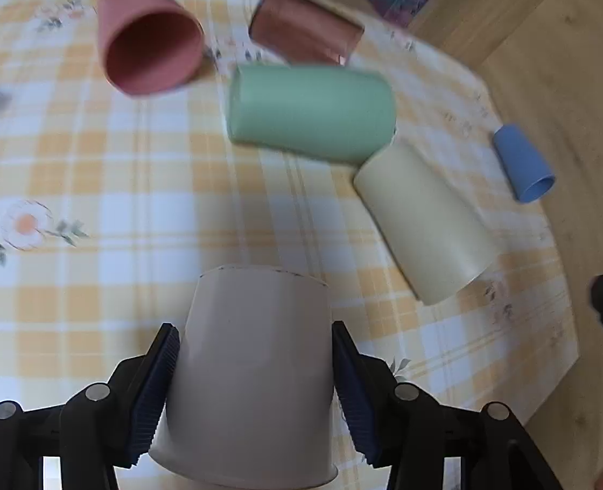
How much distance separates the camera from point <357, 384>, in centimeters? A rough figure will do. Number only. 8
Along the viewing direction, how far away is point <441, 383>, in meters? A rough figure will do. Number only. 0.23
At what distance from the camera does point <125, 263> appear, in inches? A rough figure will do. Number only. 6
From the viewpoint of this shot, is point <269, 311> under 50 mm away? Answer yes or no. No
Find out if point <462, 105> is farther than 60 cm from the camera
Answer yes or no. No
